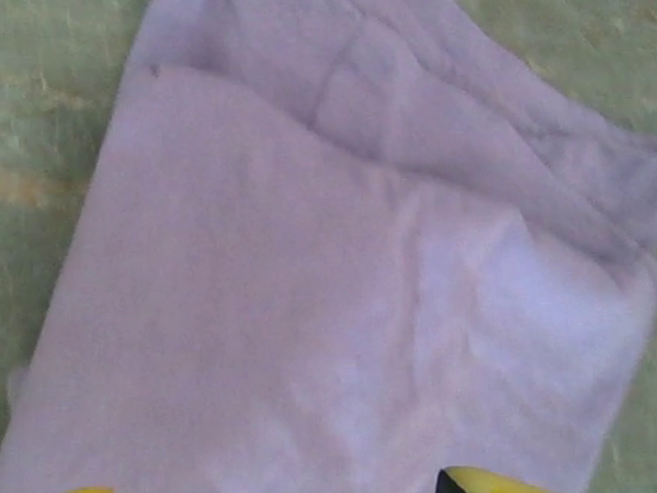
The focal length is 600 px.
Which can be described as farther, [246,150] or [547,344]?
[547,344]

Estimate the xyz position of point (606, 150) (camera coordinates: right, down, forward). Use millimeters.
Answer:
(119, -41, 271)

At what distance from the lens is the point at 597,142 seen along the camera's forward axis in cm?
26.8

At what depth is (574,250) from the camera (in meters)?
0.234

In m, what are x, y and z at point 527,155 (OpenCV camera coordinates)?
(0.081, -0.037, 0.255)

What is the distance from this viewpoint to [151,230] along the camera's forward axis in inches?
6.62

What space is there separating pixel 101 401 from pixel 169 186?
0.218ft

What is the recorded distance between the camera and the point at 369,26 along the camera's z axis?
8.57 inches

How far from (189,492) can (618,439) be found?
9.22 inches

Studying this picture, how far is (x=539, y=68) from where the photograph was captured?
0.250m

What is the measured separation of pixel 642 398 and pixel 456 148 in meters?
0.175

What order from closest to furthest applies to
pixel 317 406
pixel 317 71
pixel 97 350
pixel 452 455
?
pixel 97 350, pixel 317 406, pixel 317 71, pixel 452 455

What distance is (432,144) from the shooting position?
0.778 feet

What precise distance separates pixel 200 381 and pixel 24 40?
117 millimetres

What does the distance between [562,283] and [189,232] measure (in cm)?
13.7

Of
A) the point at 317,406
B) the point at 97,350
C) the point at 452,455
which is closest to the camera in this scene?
the point at 97,350

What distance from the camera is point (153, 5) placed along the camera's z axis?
0.186 meters

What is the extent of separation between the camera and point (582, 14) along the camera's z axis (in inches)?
9.93

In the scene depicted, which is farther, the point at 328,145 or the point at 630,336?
the point at 630,336

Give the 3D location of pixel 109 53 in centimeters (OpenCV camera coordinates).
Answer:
(-7.0, -6.1, 18.5)

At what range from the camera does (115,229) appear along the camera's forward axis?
165 mm

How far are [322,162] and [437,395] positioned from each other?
9.9 cm
